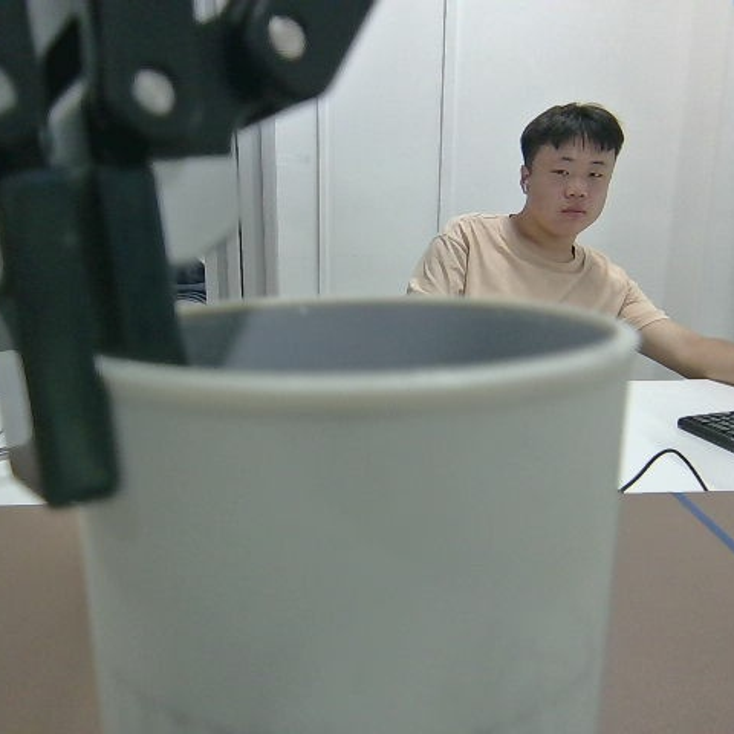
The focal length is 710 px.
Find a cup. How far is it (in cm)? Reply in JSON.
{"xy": [355, 534], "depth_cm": 9.0}
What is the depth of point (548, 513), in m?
0.098
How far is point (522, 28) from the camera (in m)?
2.337
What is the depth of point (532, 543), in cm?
9.7
